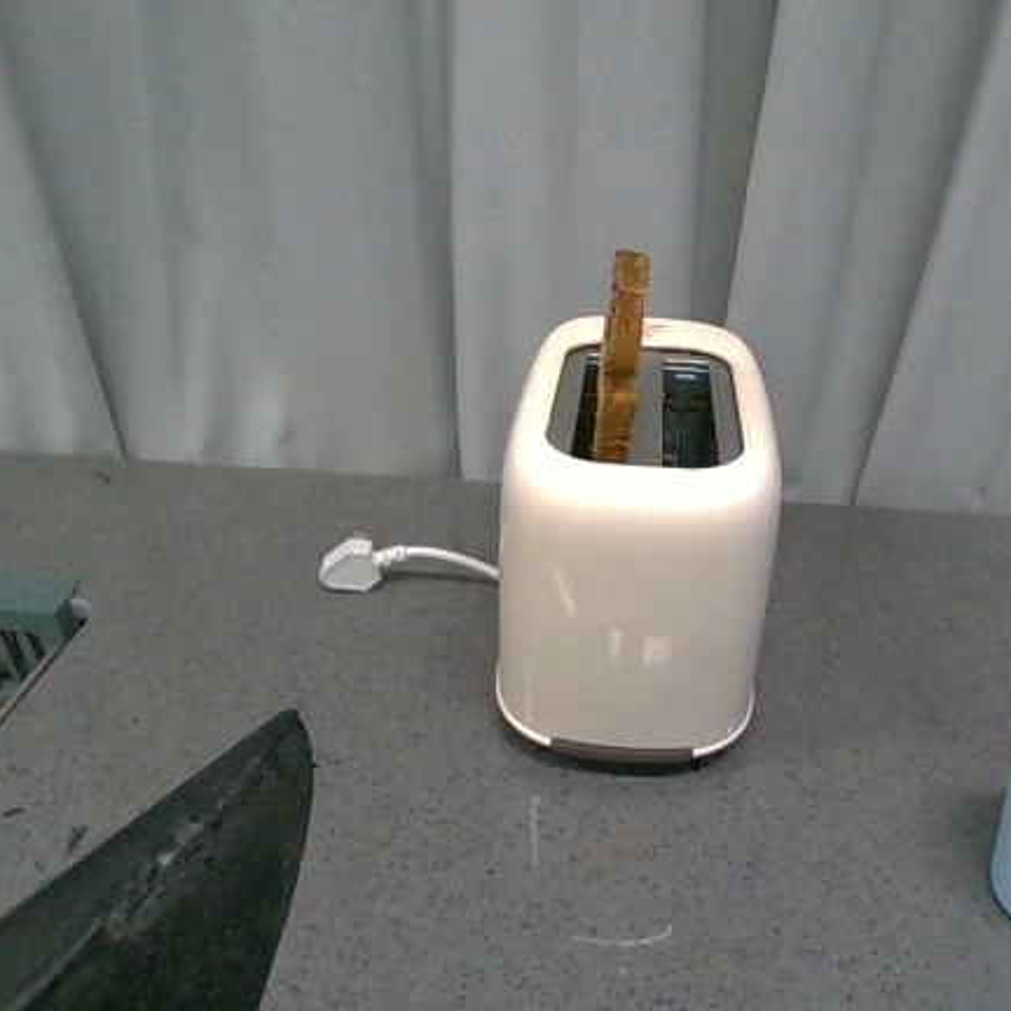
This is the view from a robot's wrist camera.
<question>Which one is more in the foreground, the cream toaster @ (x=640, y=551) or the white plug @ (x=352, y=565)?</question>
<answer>The cream toaster</answer>
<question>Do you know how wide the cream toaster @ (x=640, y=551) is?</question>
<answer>12.1 cm</answer>
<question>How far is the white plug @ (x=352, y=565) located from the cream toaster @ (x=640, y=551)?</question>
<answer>25.3 cm</answer>
